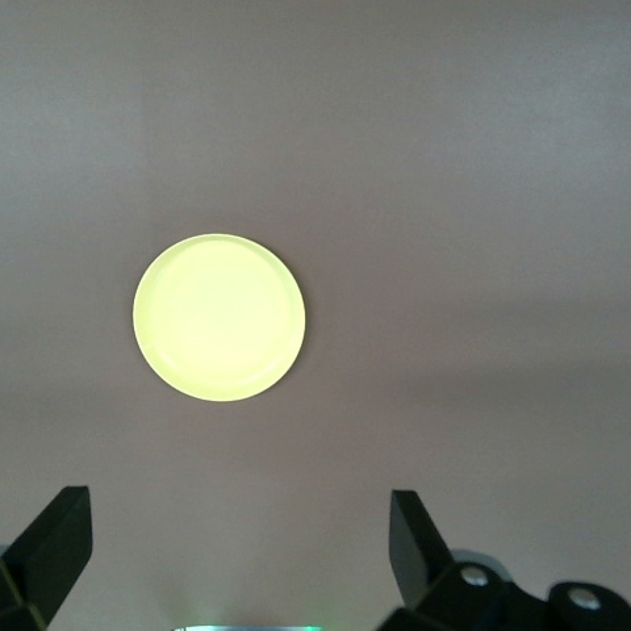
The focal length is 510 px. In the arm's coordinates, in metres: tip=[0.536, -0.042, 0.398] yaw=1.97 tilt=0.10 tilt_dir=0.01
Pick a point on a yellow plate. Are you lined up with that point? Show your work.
Yellow plate: pixel (218, 309)
Where the gripper would land: (279, 296)
Offset right in the picture ~ -0.066 m
Offset up in the picture ~ -0.013 m
Picture right, in the arm's axes = (cos(yaw), sin(yaw)) = (cos(1.97), sin(1.97)) = (-0.389, 0.921)
Picture up, in the arm's axes = (-sin(yaw), cos(yaw)) = (-0.921, -0.389)
Move = offset right * picture right + offset up * picture up = -0.066 * (-0.389, 0.921) + (-0.013) * (-0.921, -0.389) = (0.038, -0.056) m
Goal = tip + move = (0.536, -0.042) + (0.038, -0.056) = (0.574, -0.098) m
Distance to move = sqrt(0.038**2 + (-0.056)**2) = 0.068 m
Lined up (within 0.02 m)? 0.068 >= 0.02, so no
